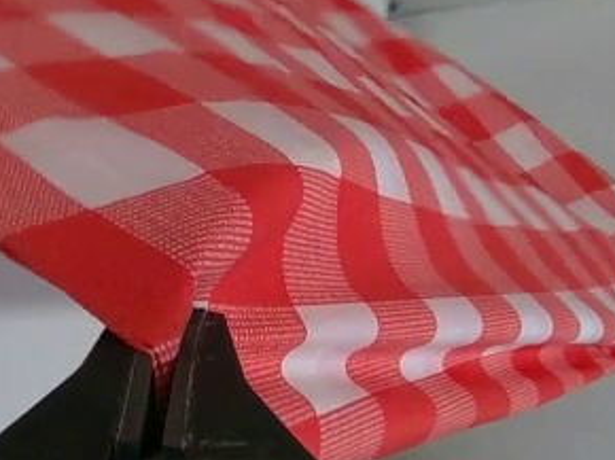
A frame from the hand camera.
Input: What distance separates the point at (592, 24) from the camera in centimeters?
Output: 95.3cm
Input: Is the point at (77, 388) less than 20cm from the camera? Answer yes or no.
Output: yes
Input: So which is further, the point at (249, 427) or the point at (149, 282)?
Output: the point at (149, 282)
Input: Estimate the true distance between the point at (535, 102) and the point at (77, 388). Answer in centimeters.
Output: 93.9cm
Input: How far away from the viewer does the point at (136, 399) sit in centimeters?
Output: 9.8cm
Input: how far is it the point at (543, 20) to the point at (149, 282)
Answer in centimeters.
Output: 92.2cm
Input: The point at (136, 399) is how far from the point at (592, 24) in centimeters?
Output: 94.9cm
